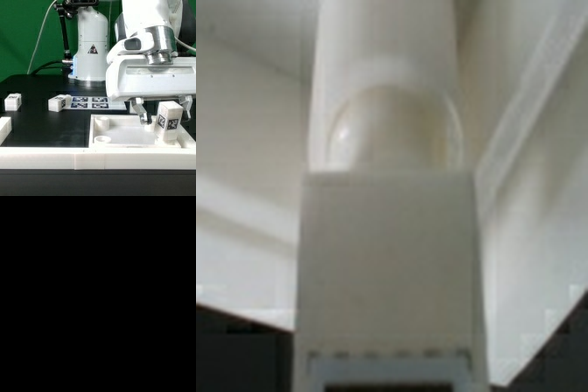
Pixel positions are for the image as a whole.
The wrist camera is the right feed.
Query: Guess how far the surface at <461, 4> is from the lens.
Result: 4.7 inches
Query: Let me know the depth of the surface at <378, 93>.
Result: 3.7 inches
Query: Less than 2 inches from the camera: is that where the leg seen at <396, 304> is?
Result: nope
Query: Guess how far the surface at <515, 69> is from the lens.
Result: 3.9 inches
